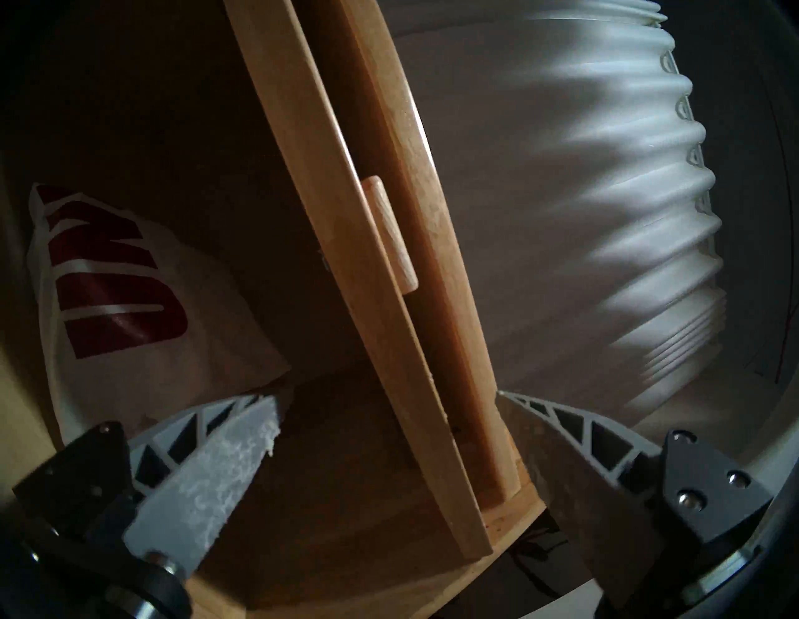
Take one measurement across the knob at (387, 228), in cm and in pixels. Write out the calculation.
Real size ≈ 4.0 cm
Opposite edges: (369, 177), (411, 291)
Size in pixels = √((411 - 369)² + (291 - 177)²) = 121 px
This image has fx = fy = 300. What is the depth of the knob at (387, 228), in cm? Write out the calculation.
Distance = focal length × real size / size in pixels = 300 × 4.0 / 121 = 9.9 cm
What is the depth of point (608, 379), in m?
1.254
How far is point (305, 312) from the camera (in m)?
0.402
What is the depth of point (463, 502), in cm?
13.5
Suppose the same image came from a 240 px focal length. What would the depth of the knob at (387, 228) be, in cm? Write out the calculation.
Distance = focal length × real size / size in pixels = 240 × 4.0 / 121 = 7.9 cm
